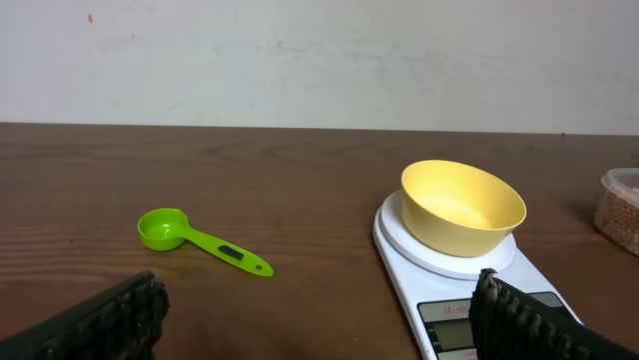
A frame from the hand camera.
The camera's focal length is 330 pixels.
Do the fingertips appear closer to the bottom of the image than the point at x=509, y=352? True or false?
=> False.
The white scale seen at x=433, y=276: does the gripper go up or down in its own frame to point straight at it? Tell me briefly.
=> It's down.
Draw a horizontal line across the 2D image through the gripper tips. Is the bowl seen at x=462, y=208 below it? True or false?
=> False.
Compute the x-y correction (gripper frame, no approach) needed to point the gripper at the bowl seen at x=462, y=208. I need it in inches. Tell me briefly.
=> Go 6.1 inches to the right and 4.5 inches down.
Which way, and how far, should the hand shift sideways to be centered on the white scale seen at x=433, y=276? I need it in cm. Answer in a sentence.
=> Taken left-right from the claw, the white scale seen at x=433, y=276 is located 10.2 centimeters to the right.
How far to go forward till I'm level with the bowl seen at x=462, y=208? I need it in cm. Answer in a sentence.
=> The remaining forward travel before the fingers are even with the bowl seen at x=462, y=208 is 23.8 centimeters.
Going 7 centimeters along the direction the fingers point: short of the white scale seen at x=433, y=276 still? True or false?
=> true
